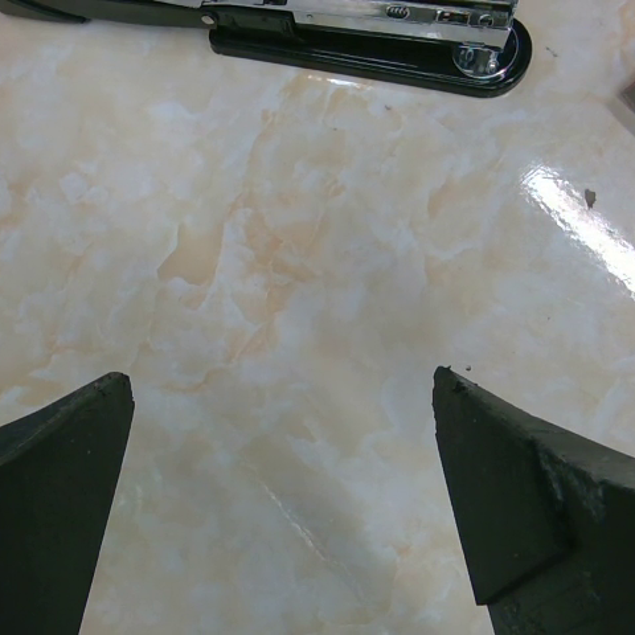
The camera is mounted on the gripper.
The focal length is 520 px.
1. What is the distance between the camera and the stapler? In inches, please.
9.0 inches
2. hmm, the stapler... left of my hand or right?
right
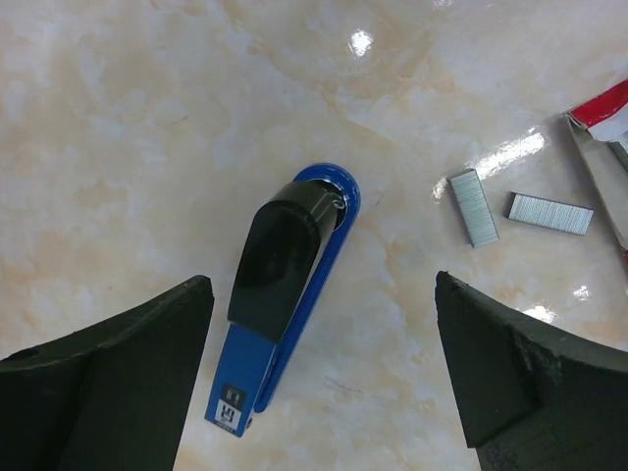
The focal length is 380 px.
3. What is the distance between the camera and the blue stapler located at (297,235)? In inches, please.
5.4 inches
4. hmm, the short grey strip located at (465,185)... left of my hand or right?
right
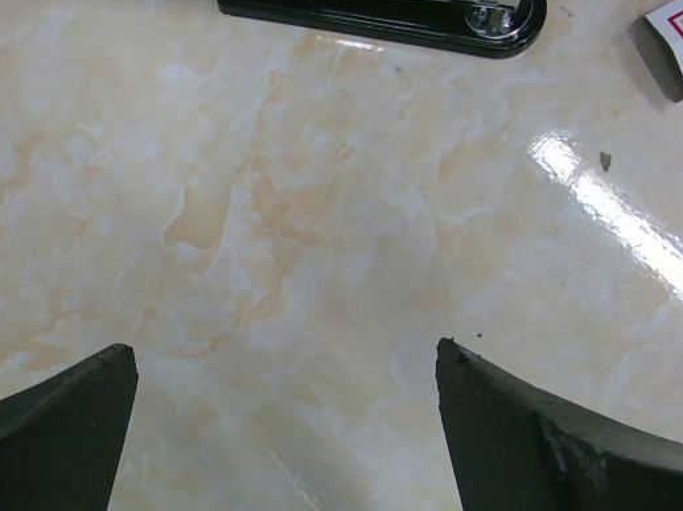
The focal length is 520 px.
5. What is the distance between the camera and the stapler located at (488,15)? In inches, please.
8.8 inches
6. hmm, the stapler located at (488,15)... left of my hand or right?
right
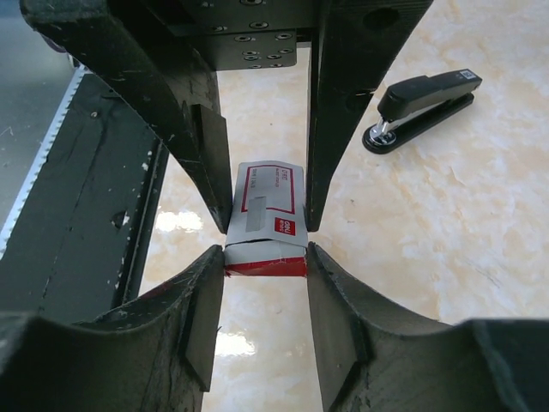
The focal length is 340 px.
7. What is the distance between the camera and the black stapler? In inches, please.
12.7 inches
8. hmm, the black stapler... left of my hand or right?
right
